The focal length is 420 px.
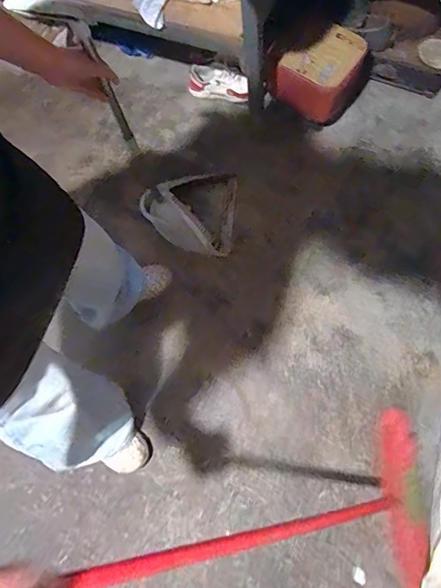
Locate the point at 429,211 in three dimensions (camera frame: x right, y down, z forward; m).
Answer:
(0.682, -0.271, 1.284)

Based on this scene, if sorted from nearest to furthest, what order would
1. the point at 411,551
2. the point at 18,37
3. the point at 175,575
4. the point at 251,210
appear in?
the point at 18,37 < the point at 411,551 < the point at 175,575 < the point at 251,210

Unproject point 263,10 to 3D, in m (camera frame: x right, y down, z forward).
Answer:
(0.094, -0.660, 0.840)

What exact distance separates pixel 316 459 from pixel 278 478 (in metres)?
0.10

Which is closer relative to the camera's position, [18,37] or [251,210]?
[18,37]

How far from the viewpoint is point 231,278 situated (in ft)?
4.35

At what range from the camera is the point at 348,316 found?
4.058 ft

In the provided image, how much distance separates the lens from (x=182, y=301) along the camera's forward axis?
1.32m

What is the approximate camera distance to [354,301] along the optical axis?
4.058ft

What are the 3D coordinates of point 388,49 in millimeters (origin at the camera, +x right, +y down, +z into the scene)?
(557, -808, 1191)

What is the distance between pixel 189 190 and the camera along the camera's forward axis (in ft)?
4.35

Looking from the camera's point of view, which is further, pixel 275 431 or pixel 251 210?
pixel 251 210

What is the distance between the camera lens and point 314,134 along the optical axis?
134.5 cm

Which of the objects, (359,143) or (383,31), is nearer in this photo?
(383,31)

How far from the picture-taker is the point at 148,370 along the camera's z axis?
128.1 cm

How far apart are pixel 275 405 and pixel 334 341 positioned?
231mm

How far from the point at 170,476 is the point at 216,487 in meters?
0.12

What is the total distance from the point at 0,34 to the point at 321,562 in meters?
1.25

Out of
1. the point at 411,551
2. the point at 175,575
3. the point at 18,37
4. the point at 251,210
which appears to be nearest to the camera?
the point at 18,37

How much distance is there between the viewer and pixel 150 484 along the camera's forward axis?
1240 millimetres

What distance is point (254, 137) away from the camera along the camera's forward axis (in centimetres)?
135.1

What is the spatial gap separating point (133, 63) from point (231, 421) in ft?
4.07

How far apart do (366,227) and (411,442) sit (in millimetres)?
586
